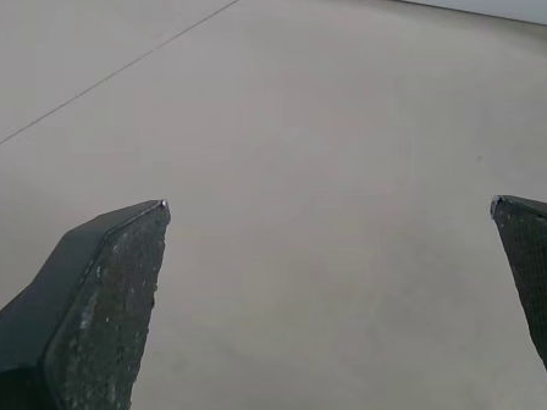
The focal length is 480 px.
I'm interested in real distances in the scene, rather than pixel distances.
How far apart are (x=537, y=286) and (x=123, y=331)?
7.1 cm

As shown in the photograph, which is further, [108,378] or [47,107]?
[47,107]

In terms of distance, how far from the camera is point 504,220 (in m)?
0.10

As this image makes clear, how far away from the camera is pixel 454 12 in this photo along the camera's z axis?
0.35m

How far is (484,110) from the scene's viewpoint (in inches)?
10.71

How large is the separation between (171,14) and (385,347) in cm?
28.1

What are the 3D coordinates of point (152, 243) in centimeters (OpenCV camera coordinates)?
(-2.3, 0.7, 9.2)

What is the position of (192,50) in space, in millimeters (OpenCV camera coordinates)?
(-53, -102, 315)

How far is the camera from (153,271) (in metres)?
0.09

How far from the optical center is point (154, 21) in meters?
0.34

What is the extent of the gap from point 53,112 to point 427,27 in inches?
10.10

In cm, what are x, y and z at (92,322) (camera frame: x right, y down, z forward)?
(-2.4, 1.6, 6.7)

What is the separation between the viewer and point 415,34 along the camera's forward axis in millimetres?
331

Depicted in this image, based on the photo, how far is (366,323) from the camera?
0.604 ft

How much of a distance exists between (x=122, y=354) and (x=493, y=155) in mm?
225

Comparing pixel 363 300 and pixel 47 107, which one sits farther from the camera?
pixel 47 107

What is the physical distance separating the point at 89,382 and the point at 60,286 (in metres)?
0.01

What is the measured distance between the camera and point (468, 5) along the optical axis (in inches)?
13.75

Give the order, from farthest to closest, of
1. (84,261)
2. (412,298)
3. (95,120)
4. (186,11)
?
(186,11), (95,120), (412,298), (84,261)

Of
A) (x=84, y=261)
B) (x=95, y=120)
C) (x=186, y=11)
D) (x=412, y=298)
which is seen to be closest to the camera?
(x=84, y=261)

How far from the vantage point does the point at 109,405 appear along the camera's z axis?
72 mm

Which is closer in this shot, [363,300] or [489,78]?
[363,300]

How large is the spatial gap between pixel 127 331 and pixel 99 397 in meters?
0.01
